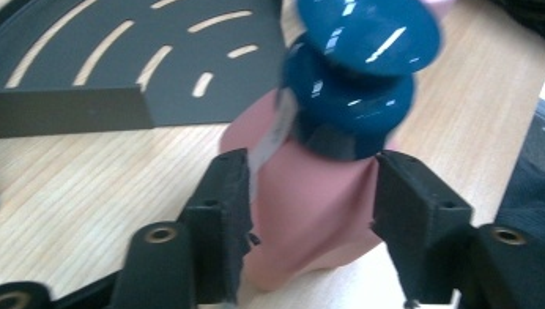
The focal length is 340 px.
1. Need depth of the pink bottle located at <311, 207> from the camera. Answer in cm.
11.9 cm
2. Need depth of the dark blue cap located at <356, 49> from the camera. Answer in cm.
8.0 cm
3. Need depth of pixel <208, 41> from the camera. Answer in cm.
27.3 cm
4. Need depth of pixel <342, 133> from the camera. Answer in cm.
9.1 cm
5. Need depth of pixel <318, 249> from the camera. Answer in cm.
13.0 cm
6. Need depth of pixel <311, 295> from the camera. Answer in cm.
18.3 cm
